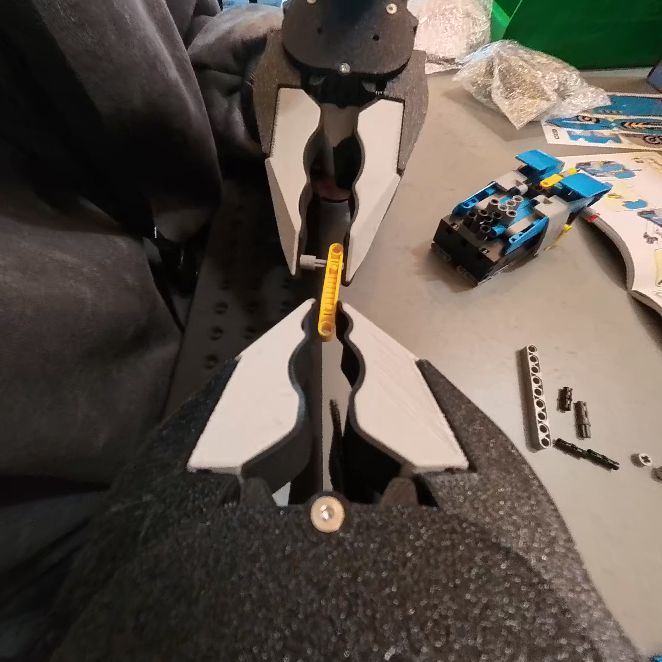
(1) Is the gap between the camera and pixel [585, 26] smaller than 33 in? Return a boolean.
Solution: True
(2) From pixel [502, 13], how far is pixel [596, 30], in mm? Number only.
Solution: 122
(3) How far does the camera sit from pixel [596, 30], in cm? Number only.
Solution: 37.3
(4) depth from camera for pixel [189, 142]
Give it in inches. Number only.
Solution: 8.2
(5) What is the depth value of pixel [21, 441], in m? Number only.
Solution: 0.106
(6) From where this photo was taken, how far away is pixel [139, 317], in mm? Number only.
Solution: 164
